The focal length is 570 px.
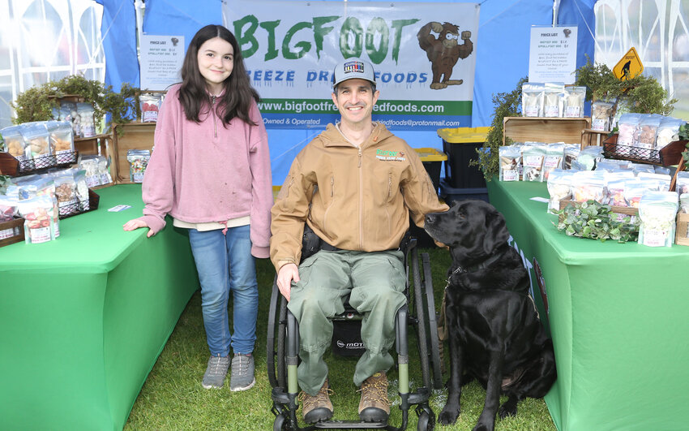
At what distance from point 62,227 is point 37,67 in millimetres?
1798

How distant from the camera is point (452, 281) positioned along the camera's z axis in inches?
97.5

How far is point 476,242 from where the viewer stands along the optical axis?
239 centimetres

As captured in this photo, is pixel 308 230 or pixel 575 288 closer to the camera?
pixel 575 288

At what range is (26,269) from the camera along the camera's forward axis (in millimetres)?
2062

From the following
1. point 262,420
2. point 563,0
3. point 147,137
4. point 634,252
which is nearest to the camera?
point 634,252

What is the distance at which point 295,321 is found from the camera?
232 cm

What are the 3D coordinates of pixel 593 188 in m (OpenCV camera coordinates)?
(1.09, -0.12, 2.49)

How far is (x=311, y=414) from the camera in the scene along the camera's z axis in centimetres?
242

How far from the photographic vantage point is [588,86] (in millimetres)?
3654

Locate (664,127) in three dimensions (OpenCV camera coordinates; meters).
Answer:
(1.49, -0.41, 2.65)

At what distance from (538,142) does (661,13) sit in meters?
1.22

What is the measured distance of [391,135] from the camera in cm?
273

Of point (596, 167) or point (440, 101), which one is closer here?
point (596, 167)

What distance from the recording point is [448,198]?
5.01 m

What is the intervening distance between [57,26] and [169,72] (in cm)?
108

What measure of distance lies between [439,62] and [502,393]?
10.9 feet

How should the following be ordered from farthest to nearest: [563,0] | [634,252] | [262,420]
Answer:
[563,0]
[262,420]
[634,252]

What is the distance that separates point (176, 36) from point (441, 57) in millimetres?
2462

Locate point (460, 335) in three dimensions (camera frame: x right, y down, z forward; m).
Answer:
(0.51, 0.52, 2.47)

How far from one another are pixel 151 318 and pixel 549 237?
190 centimetres

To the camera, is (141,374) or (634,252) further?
(141,374)

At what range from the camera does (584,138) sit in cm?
376
